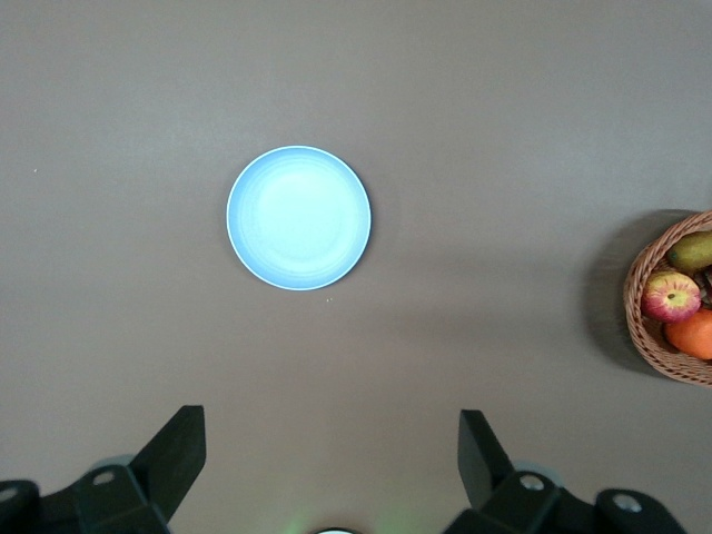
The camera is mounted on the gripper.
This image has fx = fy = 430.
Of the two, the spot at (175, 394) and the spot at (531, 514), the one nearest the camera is the spot at (531, 514).
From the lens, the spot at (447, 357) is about 65.4 cm away.
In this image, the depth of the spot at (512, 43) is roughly 57.6 cm.
